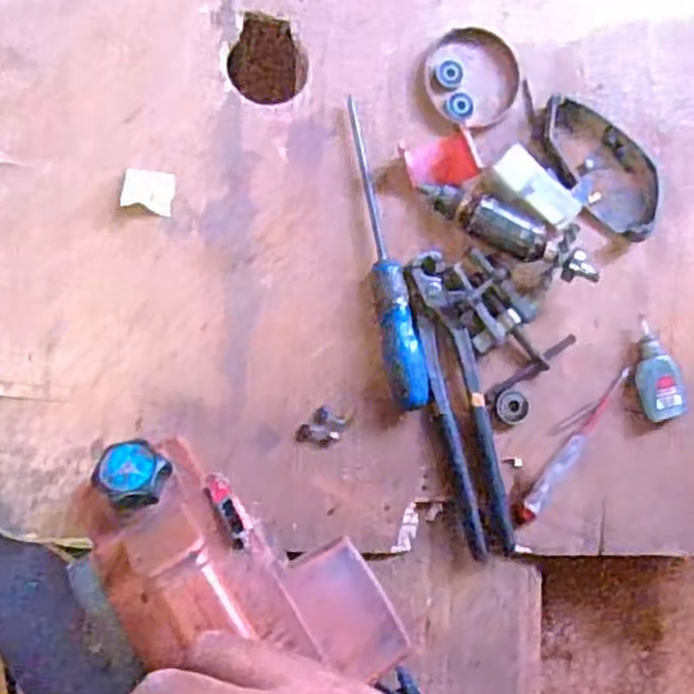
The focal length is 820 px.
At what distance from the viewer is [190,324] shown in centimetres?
58.7

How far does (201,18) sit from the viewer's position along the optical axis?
614 millimetres

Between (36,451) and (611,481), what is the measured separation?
1.361ft

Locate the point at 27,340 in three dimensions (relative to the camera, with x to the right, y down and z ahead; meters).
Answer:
(-0.213, -0.003, 0.569)

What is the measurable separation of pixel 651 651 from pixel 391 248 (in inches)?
16.77

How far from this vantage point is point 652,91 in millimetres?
659

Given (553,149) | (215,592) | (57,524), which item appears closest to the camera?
(215,592)

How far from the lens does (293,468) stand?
1.905 ft

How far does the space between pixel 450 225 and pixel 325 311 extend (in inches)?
4.40

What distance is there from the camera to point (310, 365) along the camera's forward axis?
594mm

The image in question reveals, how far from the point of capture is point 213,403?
0.583m

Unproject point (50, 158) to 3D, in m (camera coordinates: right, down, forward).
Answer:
(-0.199, -0.126, 0.585)

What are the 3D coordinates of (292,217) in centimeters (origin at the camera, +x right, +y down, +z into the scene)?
(-3.9, -9.3, 60.8)

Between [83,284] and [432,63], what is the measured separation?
29.9 cm

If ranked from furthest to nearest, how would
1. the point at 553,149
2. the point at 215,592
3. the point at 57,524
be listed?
1. the point at 553,149
2. the point at 57,524
3. the point at 215,592

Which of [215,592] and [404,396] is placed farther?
[404,396]

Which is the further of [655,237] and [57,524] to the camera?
[655,237]

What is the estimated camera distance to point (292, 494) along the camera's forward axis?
0.577 metres

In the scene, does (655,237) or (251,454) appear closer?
(251,454)

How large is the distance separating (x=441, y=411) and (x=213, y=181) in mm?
229

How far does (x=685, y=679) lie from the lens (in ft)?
2.282

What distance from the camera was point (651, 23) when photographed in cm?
66.5

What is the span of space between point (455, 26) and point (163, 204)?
26.2 cm
